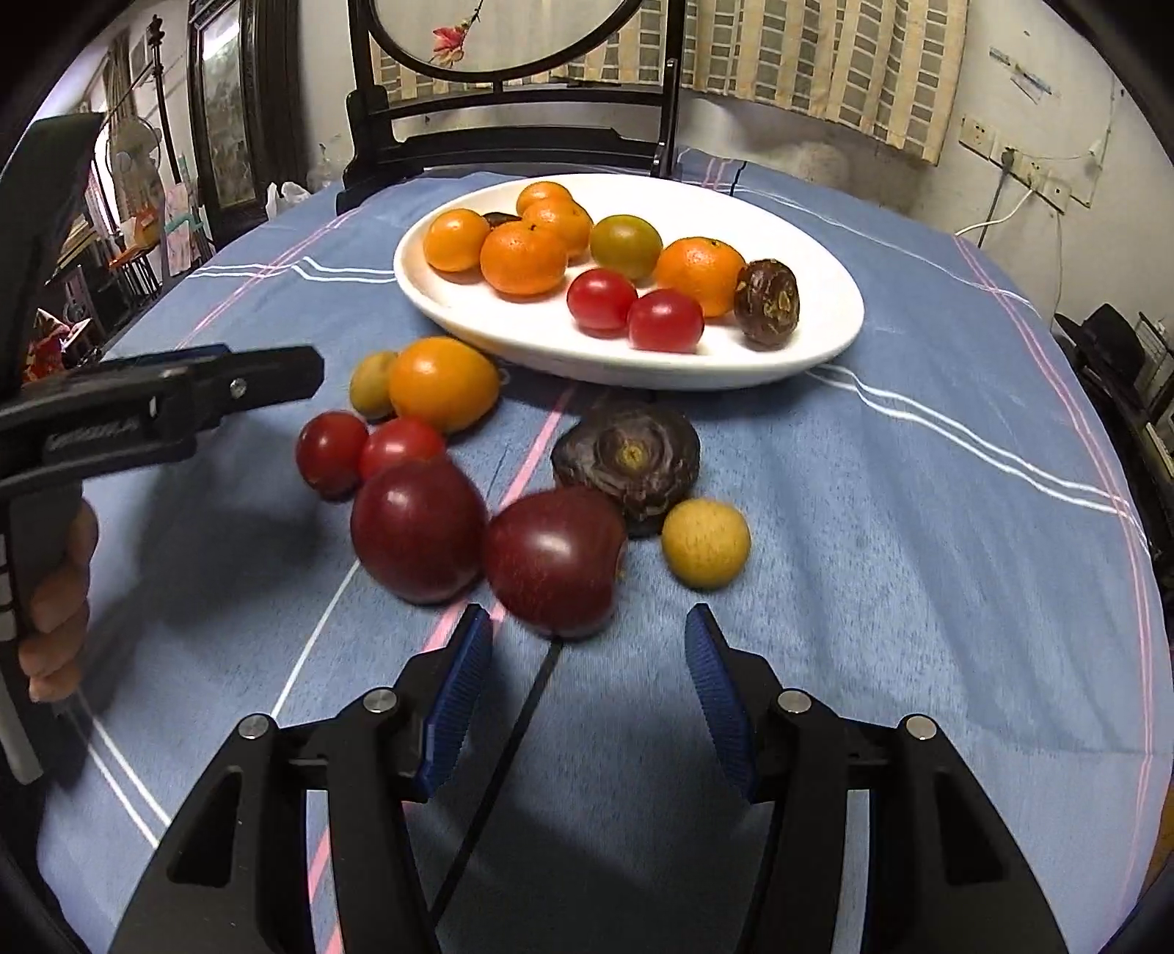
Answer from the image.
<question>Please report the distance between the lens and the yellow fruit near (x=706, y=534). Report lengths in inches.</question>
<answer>4.7 inches.</answer>
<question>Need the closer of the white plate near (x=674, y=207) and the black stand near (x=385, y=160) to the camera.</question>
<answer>The white plate.</answer>
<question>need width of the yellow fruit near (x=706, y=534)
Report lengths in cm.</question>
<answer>2.5 centimetres.</answer>
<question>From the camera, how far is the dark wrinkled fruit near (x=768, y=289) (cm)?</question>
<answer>17.3 centimetres.</answer>
